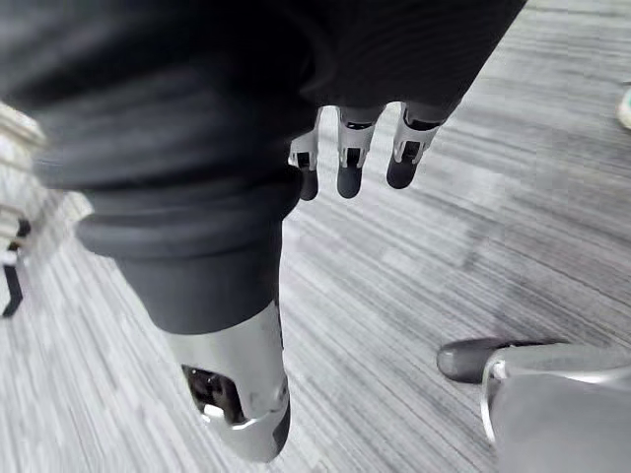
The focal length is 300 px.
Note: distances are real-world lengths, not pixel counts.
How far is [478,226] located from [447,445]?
1.180 ft

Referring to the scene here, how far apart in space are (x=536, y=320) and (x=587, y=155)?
0.933 feet

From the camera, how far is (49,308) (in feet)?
3.772

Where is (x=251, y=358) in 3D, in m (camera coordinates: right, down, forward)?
(-0.011, 0.023, 0.061)

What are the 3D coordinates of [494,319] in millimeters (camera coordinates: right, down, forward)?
(298, 117, 473)

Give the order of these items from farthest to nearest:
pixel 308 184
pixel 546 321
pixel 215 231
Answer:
pixel 546 321
pixel 308 184
pixel 215 231

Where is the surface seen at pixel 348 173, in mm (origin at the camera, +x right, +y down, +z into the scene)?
(24, -42, 172)

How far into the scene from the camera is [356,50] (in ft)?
0.180

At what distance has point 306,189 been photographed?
159 mm

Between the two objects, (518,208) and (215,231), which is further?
(518,208)

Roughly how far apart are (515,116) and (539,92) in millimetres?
59

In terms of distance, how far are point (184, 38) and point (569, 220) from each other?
60.8 centimetres

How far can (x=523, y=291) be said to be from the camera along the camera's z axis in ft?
1.536

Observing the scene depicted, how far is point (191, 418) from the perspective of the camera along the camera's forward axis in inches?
27.12

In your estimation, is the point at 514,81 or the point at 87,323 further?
the point at 87,323

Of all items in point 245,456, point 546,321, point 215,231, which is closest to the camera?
point 215,231

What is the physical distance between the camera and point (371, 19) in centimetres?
4.8

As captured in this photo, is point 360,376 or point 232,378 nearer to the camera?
point 232,378

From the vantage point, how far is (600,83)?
0.493m

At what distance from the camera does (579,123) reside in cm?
49.3

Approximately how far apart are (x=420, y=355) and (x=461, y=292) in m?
0.128

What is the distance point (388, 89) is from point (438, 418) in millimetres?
535

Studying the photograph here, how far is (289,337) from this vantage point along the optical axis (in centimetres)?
62.4
